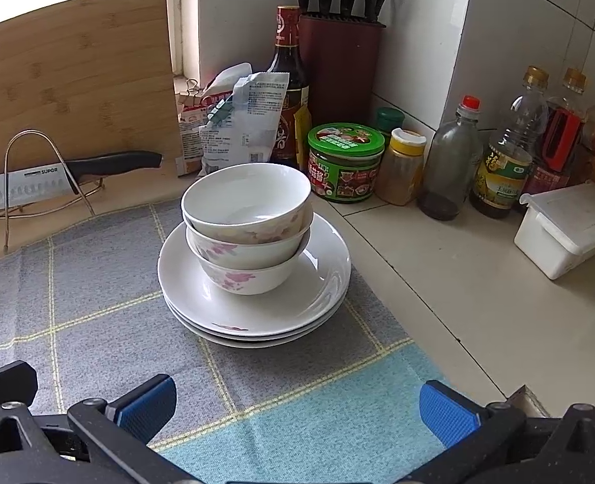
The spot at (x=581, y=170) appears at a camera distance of 530 mm.
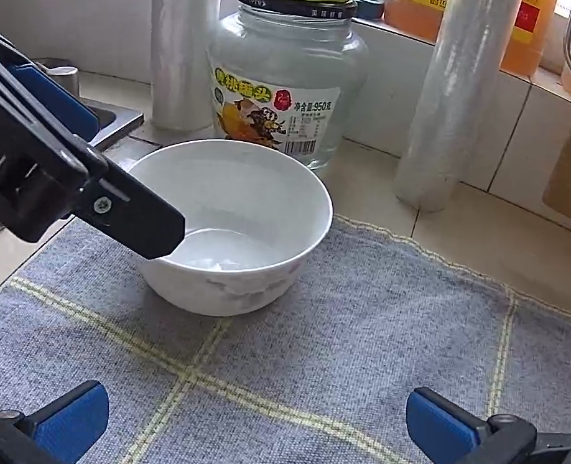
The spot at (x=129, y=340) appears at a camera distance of 211 mm.
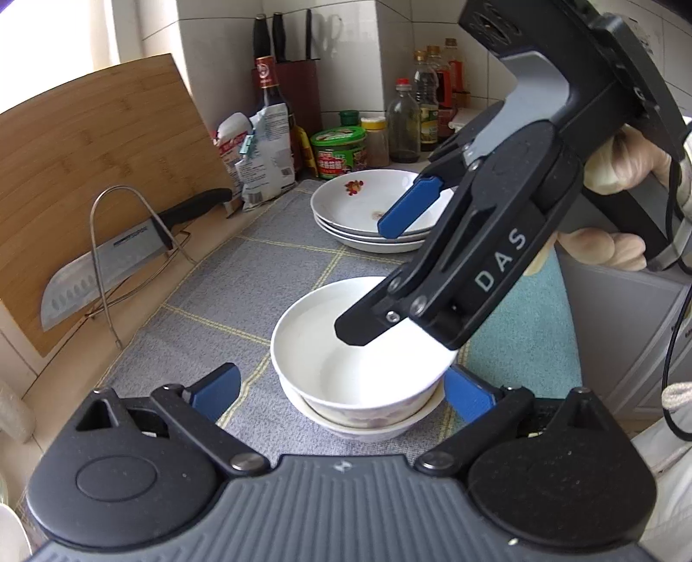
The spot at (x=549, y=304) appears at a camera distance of 289 mm.
